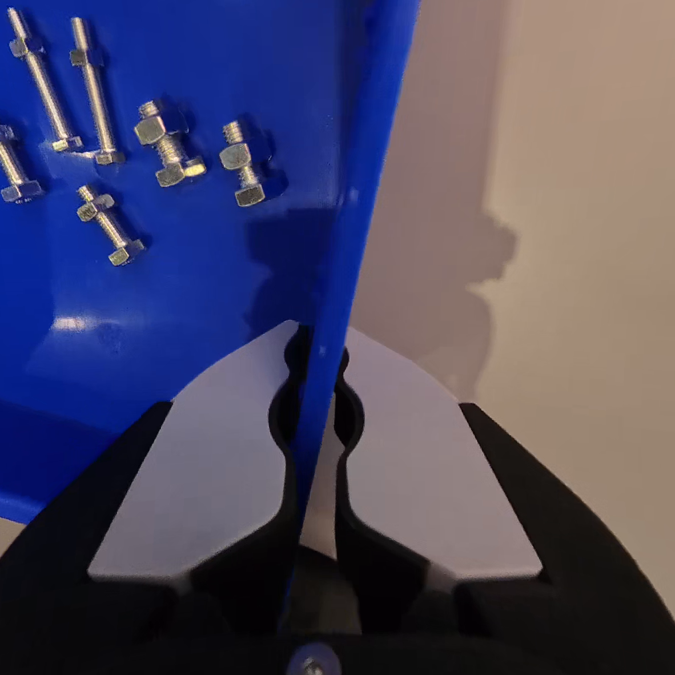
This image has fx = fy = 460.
- is the point at (272,585) further away than 6 centimeters from cam
Return a boolean.
- true
- Depth-wise, the point at (533,561) or the tabletop near (663,220): which comes first?
- The point at (533,561), I think.
- Where along the depth axis is the point at (79,197), counting from the camera in centimeters?
- That's 17.9 centimeters.
- Estimate the camera's range to the point at (245,338). I need it in centimeters.
- Roughly 18.8 centimeters.
- Determine the distance from the point at (245,338) to the tabletop near (663,220). I need it in centimeters.
- It comes to 15.4 centimeters.
- is the camera less than 4 centimeters away from the point at (404,459)
Return a boolean.
- false
- Report the depth value at the point at (533,484). I need it in centimeters.
- 7.8 centimeters or so.
